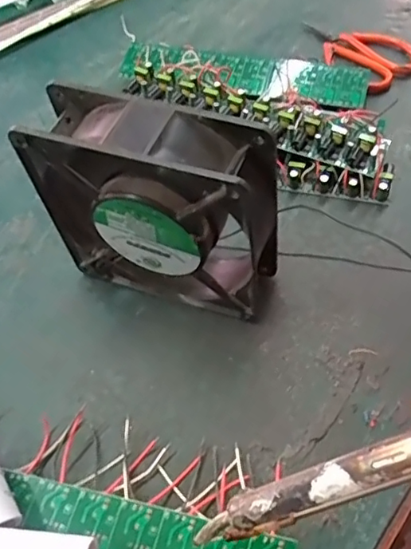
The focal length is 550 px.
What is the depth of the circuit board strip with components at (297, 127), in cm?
41.5
